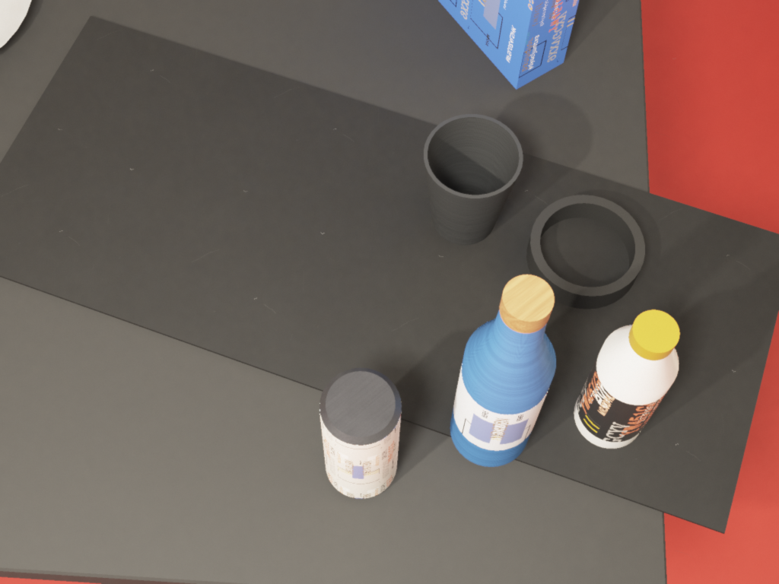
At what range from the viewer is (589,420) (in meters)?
0.84

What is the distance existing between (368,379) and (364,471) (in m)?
0.07

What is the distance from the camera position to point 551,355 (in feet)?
2.39

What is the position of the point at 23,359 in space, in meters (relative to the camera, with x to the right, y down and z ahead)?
(-0.285, 0.052, 0.888)

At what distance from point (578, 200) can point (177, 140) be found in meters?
0.34

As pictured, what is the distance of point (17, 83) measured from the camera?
1.00 metres

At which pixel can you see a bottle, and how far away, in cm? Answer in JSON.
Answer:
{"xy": [628, 380], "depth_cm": 75.6}

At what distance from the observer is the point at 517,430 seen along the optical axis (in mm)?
785

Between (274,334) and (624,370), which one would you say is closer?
(624,370)

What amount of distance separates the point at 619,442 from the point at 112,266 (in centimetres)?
42.2

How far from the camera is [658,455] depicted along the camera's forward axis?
860 mm

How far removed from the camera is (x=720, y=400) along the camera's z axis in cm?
88.1

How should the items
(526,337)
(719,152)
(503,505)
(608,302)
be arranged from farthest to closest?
(719,152) > (608,302) > (503,505) > (526,337)

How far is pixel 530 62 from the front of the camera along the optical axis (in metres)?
0.98

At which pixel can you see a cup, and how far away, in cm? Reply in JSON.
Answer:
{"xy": [470, 169], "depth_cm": 93.0}

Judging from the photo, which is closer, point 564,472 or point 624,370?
point 624,370

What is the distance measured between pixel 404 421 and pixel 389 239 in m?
0.16

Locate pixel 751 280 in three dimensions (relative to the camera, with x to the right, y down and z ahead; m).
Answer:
(0.293, -0.009, 0.926)

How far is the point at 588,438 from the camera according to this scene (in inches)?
33.92
